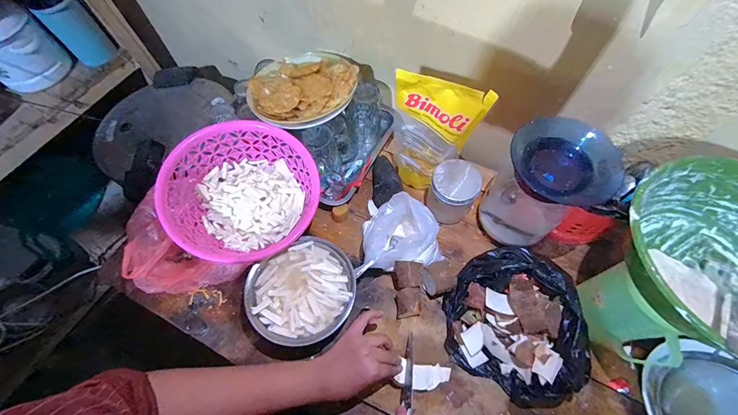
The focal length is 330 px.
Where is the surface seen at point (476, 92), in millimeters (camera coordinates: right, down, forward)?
(160, -172, 489)

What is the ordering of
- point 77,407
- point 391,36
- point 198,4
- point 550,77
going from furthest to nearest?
point 198,4 > point 391,36 > point 550,77 > point 77,407

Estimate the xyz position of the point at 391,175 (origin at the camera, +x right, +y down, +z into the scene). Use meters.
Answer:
(0.048, -0.066, 0.683)

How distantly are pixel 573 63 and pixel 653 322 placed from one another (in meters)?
0.382

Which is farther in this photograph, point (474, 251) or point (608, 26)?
point (474, 251)

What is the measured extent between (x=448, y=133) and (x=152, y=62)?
109.5 centimetres

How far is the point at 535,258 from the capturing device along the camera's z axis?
1.792 ft

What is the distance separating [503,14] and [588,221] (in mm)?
388

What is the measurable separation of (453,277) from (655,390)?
324 millimetres

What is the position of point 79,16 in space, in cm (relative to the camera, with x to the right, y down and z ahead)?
(-81.5, -53.9, 92.4)

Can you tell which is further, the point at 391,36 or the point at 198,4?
the point at 198,4

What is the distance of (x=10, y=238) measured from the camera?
1.190 meters

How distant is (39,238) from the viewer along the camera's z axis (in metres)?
1.248

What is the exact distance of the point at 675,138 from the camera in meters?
0.510

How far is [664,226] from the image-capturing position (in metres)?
0.443

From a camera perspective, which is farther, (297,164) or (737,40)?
(297,164)

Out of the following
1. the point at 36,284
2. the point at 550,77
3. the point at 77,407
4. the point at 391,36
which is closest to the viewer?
the point at 77,407

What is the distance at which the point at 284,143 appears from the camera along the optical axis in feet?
2.078

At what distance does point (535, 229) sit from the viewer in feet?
1.974

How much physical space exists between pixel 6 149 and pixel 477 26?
120.5cm

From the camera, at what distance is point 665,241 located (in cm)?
43.2

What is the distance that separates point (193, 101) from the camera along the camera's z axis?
1011mm

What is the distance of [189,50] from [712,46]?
141.3 centimetres
